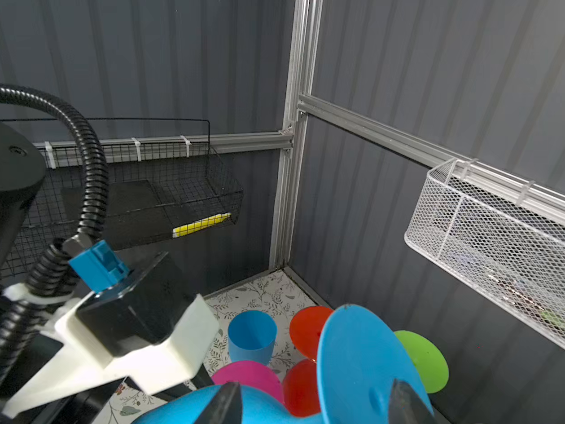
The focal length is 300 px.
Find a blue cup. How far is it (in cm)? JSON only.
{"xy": [253, 329], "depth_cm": 56.6}
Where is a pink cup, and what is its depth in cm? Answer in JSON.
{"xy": [247, 372], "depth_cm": 29.7}
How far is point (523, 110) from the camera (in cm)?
42.6
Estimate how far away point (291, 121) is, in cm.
76.8
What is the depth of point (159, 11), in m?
0.505
